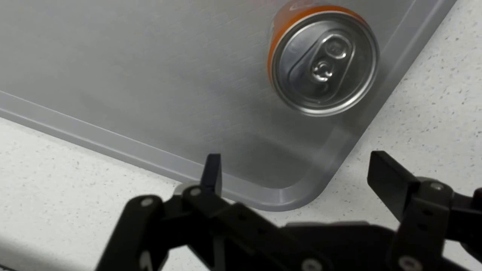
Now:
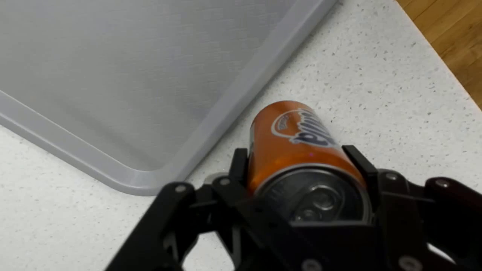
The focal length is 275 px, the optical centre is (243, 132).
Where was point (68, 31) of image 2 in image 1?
[205, 87]
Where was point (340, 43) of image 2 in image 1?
[463, 27]
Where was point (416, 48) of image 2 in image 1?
out of view
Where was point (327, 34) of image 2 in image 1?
[448, 22]
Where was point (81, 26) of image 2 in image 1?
[216, 80]
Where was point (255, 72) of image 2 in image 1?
[383, 78]
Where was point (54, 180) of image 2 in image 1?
hidden
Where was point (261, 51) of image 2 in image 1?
[383, 57]
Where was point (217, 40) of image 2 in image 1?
hidden
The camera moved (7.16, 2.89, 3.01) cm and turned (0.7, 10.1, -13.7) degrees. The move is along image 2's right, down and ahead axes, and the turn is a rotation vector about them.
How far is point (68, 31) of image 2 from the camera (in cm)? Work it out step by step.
Match in image 1: (205, 87)
Lens distortion: small
Corrected for the turn = (205, 87) rotated by (-0.7, -10.1, 13.7) degrees = (166, 75)
Disparity in x = 166 - 68 = 98 px
Pixels from centre = 166 - 243 = -77 px
Depth = (focal length * move right - pixels from centre * move ahead) / disparity = (275 * 7.16 - (-77) * 3.01) / 98 = (1969 - (-231.77)) / 98 = 2200.77 / 98 = 22.5 cm
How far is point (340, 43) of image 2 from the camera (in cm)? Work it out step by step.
Match in image 1: (463, 27)
Lens distortion: small
Corrected for the turn = (463, 27) rotated by (-0.7, -10.1, 13.7) degrees = (408, 86)
Disparity in x = 408 - 340 = 68 px
Pixels from centre = 408 - 243 = 165 px
Depth = (focal length * move right - pixels from centre * move ahead) / disparity = (275 * 7.16 - 165 * 3.01) / 68 = (1969 - 496.65) / 68 = 1472.35 / 68 = 21.7 cm
